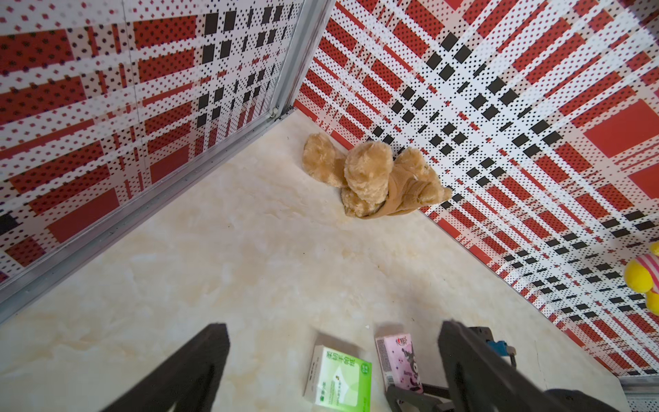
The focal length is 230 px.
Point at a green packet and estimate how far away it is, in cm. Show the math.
Location: (337, 389)
Opposite edges: (309, 373), (370, 387)
Size in the image = √((370 − 309)² + (387 − 373)²) = 63 px
Actual size ≈ 7.8 cm
Depth = focal length × actual size ÷ size in the image = 230 × 7.8 ÷ 63 = 28.5 cm
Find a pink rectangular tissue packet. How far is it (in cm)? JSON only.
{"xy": [396, 359], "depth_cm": 31.9}
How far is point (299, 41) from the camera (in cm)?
44.8
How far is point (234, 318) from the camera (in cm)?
27.5
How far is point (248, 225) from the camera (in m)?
0.343
